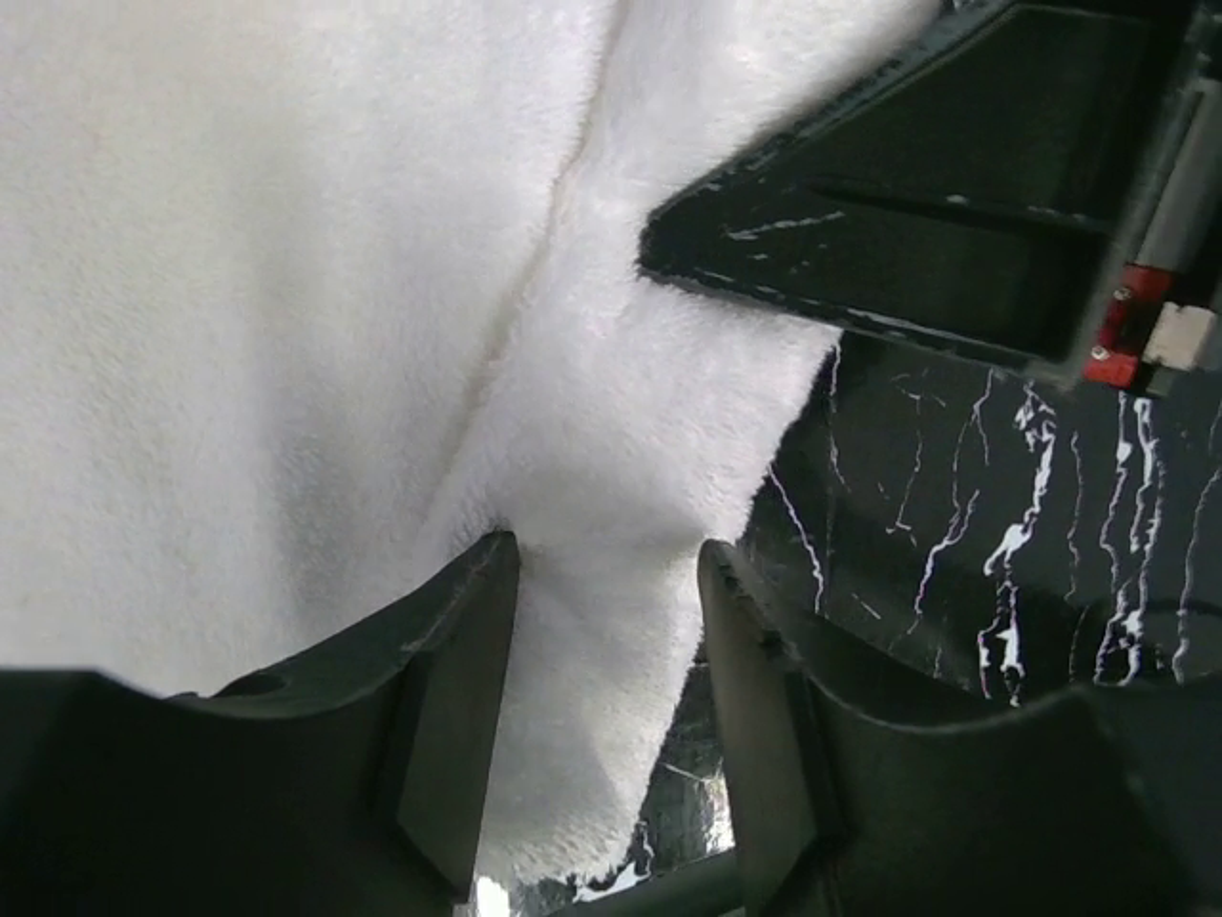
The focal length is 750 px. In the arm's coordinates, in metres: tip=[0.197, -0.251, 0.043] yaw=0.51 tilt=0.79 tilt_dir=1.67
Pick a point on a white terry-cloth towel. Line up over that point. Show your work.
White terry-cloth towel: at (333, 325)
Going straight down, the gripper lands at: (576, 541)
Gap right in the image ≈ -0.048 m
Gap up in the image ≈ 0.045 m
Image right, in the arm's axes = (cos(yaw), sin(yaw)) = (cos(0.51), sin(0.51)) = (0.873, 0.488)
Image up, in the arm's axes = (-sin(yaw), cos(yaw)) = (-0.488, 0.873)
Move = gap right × image right + gap up × image up = -0.048 × (0.873, 0.488) + 0.045 × (-0.488, 0.873) = (-0.064, 0.016) m
Target = tip + move = (0.197, -0.251) + (-0.064, 0.016) = (0.133, -0.235) m
Length of the move = √((-0.064)² + 0.016²) = 0.066 m
Already lined up (within 0.02 m)? 0.066 ≥ 0.02, so no
